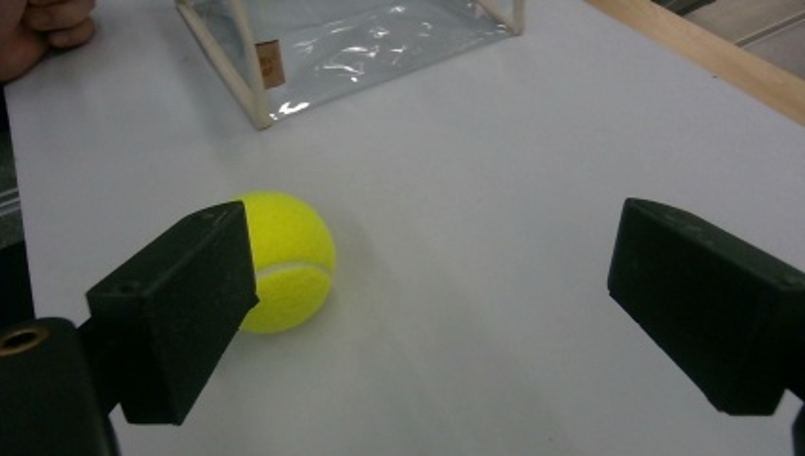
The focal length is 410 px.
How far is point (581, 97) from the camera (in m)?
0.320
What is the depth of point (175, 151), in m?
0.289
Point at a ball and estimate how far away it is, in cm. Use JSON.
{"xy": [285, 261], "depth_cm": 17.5}
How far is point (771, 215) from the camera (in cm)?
25.5
